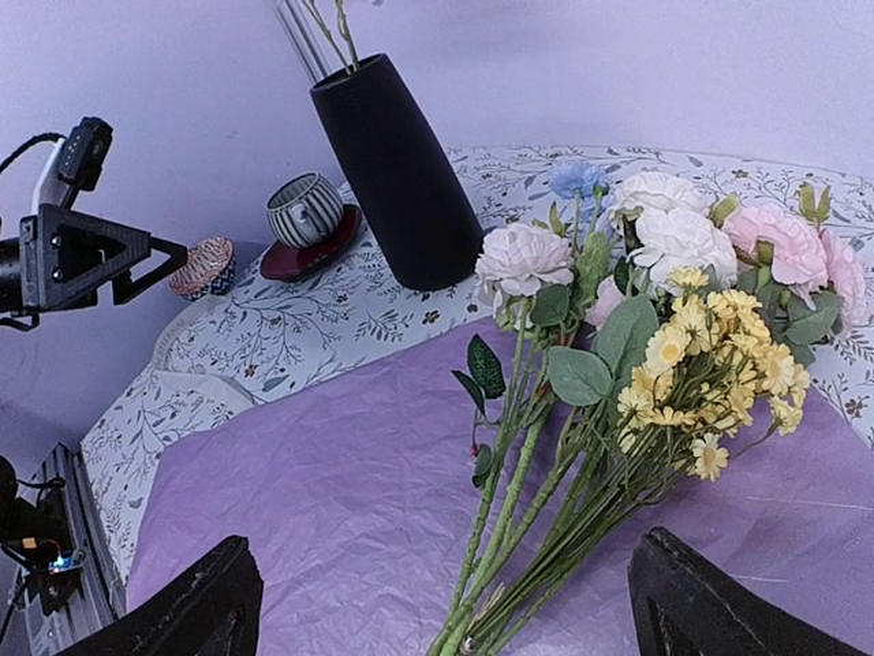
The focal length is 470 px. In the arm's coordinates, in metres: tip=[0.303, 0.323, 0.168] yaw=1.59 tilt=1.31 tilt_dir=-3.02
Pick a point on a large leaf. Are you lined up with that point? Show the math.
Large leaf: at (581, 379)
Where the gripper would land if lowered straight down: (558, 649)
Offset right in the image ≈ 0.041 m
Offset up in the image ≈ 0.128 m
Image right, in the arm's axes = (cos(yaw), sin(yaw)) = (cos(1.59), sin(1.59)) = (-0.019, 1.000)
Image up, in the arm's axes = (-sin(yaw), cos(yaw)) = (-1.000, -0.019)
Move = offset right · image right + offset up · image up = 0.041 · (-0.019, 1.000) + 0.128 · (-1.000, -0.019) = (-0.129, 0.039) m
Goal = tip + move = (0.303, 0.323) + (-0.129, 0.039) = (0.174, 0.362) m
Length of the move = √((-0.129)² + 0.039²) = 0.135 m
Lined up (within 0.02 m)? 0.135 ≥ 0.02, so no
